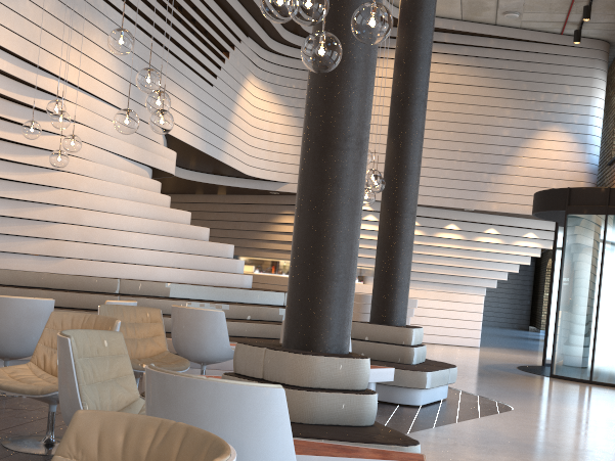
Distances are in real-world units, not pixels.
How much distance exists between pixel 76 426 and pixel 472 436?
544 cm

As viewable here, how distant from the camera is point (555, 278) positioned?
51.1 feet

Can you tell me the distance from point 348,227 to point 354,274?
0.27m

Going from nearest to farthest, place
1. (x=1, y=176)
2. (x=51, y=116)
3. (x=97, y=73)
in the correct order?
(x=51, y=116) → (x=1, y=176) → (x=97, y=73)

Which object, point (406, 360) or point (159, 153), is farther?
point (159, 153)

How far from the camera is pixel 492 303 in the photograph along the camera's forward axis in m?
33.8

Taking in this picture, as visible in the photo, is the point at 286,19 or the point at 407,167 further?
the point at 407,167

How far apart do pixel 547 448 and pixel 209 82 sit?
8.76 metres

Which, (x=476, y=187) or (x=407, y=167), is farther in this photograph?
(x=476, y=187)

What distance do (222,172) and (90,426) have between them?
1459 centimetres

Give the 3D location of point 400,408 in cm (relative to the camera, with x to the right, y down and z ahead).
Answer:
(85, 164, 829)

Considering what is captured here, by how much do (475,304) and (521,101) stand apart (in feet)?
14.0

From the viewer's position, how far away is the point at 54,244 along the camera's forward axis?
932 cm

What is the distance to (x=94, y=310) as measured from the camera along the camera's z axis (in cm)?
946

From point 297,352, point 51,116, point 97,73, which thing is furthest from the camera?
point 97,73

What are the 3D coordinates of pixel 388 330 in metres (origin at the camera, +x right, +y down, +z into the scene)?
(0.80, 1.00, 9.03)

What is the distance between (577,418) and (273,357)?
16.5 ft

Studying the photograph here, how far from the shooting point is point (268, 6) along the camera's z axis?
366 centimetres

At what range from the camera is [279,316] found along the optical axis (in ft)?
34.9

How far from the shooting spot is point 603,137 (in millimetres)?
19452

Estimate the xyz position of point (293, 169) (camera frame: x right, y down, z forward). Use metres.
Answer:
(-0.28, -1.16, 17.22)

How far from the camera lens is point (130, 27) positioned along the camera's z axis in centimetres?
1067

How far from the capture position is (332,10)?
16.3ft
